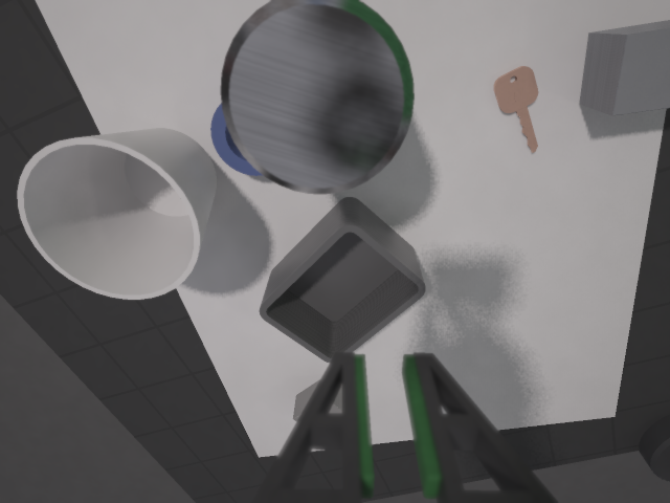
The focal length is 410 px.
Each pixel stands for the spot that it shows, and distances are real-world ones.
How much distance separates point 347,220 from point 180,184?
0.318 feet

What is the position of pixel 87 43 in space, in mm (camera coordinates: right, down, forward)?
(-145, -122, 240)

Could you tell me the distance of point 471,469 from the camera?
1.403 feet

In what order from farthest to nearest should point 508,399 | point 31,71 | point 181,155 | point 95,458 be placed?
point 95,458 > point 508,399 > point 31,71 > point 181,155

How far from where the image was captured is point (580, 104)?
247 millimetres

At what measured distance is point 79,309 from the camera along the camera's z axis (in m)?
0.338

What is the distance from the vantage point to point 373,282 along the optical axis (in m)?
0.312

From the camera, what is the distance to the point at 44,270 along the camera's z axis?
1.049 ft

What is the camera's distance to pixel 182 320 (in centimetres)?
34.0

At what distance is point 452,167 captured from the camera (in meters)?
0.270

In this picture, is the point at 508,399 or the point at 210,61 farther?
the point at 508,399

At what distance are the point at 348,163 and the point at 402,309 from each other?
15.0cm

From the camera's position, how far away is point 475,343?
34.3 cm

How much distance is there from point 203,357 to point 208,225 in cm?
13.2

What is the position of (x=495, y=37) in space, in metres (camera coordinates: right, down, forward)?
(0.091, -0.121, 0.232)

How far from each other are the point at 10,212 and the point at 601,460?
2105 millimetres

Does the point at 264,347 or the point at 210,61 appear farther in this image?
the point at 264,347
